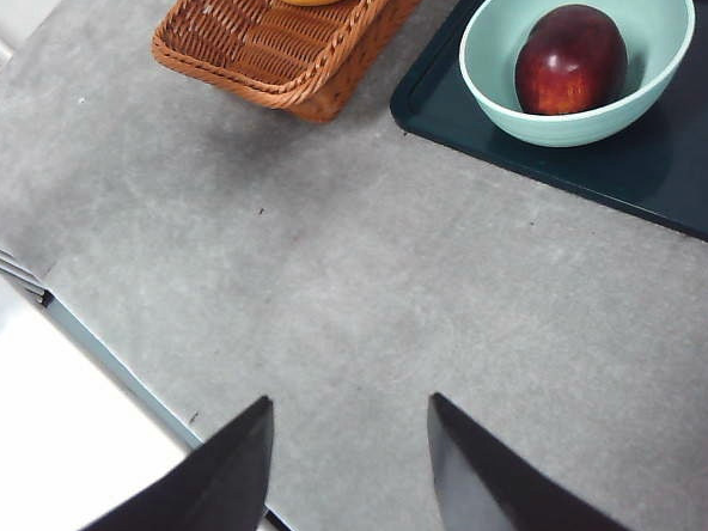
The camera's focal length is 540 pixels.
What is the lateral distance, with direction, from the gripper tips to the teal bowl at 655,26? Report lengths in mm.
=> 172 millimetres right.
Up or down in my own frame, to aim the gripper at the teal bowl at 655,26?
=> Up.
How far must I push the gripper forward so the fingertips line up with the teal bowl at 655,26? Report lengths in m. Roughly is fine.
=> 0.23 metres.
